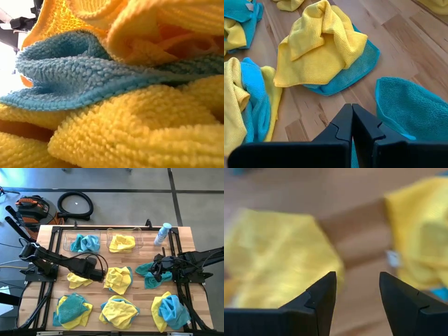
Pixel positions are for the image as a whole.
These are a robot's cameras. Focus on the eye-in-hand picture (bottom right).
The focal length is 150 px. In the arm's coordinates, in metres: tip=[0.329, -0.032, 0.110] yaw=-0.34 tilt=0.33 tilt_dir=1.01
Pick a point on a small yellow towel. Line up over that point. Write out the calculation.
Small yellow towel: pixel (275, 256)
Spot straight below the gripper: (347, 264)
Gap right in the image ≈ -0.096 m
Gap up in the image ≈ 0.013 m
Image right, in the arm's axes = (cos(yaw), sin(yaw)) = (cos(-0.34), sin(-0.34)) = (0.943, -0.333)
Image up, in the arm's axes = (-sin(yaw), cos(yaw)) = (0.333, 0.943)
Move = gap right × image right + gap up × image up = -0.096 × (0.943, -0.333) + 0.013 × (0.333, 0.943) = (-0.086, 0.044) m
Target = tip + move = (0.329, -0.032) + (-0.086, 0.044) = (0.243, 0.012) m
Distance to move = √((-0.086)² + 0.044²) = 0.097 m
Lined up to begin with (within 0.02 m)? 0.097 ≥ 0.02, so no
